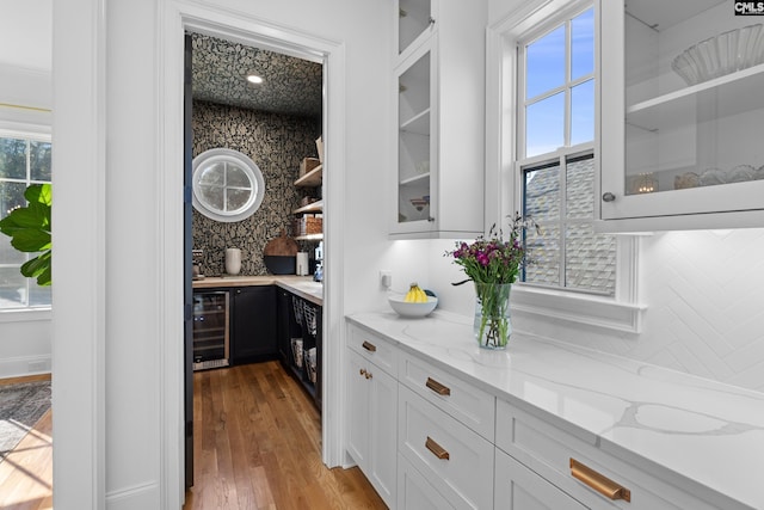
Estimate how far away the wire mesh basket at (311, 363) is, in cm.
303.7
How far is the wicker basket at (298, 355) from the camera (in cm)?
338.1
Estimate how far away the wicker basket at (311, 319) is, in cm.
299.6
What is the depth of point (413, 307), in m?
2.112
